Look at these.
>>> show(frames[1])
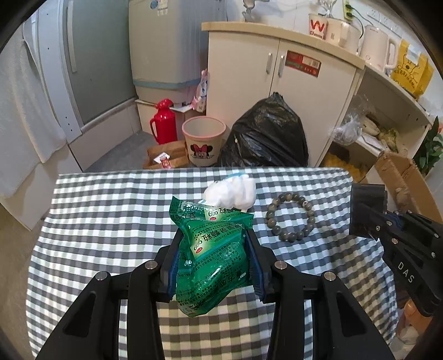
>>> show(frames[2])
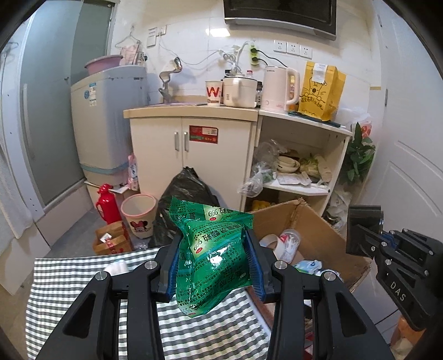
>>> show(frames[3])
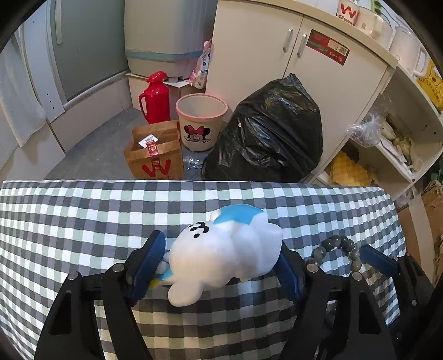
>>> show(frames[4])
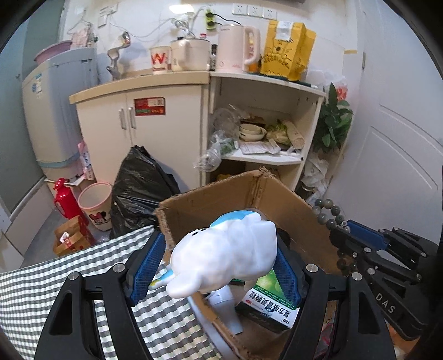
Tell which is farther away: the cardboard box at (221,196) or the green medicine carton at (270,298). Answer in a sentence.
Comparing the cardboard box at (221,196) with the green medicine carton at (270,298), the object at greater depth is the cardboard box.
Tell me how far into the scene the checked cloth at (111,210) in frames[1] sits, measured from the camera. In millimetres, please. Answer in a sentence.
The checked cloth at (111,210) in frames[1] appears at a camera distance of 204 mm.
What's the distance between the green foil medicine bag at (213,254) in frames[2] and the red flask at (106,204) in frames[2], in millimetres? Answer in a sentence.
The segment joining the green foil medicine bag at (213,254) in frames[2] and the red flask at (106,204) in frames[2] has a length of 1073 mm.
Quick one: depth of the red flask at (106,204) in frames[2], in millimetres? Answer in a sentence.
The distance from the camera to the red flask at (106,204) in frames[2] is 920 mm.
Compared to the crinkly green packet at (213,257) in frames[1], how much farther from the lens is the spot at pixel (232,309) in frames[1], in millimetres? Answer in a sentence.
The range offset of the spot at pixel (232,309) in frames[1] beyond the crinkly green packet at (213,257) in frames[1] is 55 mm.
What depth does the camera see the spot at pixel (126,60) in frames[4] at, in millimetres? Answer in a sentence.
The camera is separated from the spot at pixel (126,60) in frames[4] by 771 mm.
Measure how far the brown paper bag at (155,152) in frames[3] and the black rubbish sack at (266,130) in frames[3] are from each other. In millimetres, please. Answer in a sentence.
The black rubbish sack at (266,130) in frames[3] lies at a distance from the brown paper bag at (155,152) in frames[3] of about 385 mm.
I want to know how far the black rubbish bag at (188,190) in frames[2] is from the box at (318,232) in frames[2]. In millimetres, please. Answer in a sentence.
The black rubbish bag at (188,190) in frames[2] and the box at (318,232) in frames[2] sit about 613 mm from each other.
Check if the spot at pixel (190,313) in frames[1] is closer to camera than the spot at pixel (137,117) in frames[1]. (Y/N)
Y
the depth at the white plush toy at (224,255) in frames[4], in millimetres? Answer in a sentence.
Seen from the camera, the white plush toy at (224,255) in frames[4] lies at a depth of 80 mm.
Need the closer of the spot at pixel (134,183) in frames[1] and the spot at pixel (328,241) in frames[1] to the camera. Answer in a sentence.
Of the spot at pixel (134,183) in frames[1] and the spot at pixel (328,241) in frames[1], the one in front from the camera's view is the spot at pixel (328,241) in frames[1].
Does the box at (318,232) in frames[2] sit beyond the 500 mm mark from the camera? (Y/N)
N
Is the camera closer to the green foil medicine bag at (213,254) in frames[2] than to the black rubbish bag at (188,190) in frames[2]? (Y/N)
Y
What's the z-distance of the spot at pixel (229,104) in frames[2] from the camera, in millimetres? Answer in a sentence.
From where the picture was taken, the spot at pixel (229,104) in frames[2] is about 722 mm away.
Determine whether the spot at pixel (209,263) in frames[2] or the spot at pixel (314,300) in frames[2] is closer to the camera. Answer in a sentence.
Of the spot at pixel (209,263) in frames[2] and the spot at pixel (314,300) in frames[2], the camera is closer to the spot at pixel (314,300) in frames[2].
